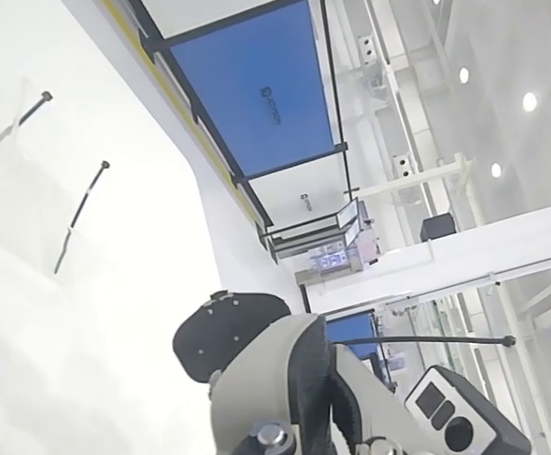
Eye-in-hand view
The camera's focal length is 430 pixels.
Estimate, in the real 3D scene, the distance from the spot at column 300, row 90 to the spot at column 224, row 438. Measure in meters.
about 2.855 meters
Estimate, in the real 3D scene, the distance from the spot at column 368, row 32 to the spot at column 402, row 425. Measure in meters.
about 5.559 meters
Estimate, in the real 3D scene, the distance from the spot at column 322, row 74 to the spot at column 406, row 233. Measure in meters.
about 2.539 meters
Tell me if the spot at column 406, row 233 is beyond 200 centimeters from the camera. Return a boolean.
true
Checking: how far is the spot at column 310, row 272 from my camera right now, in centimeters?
about 411.3 centimeters
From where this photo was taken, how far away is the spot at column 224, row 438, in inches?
about 3.8 inches
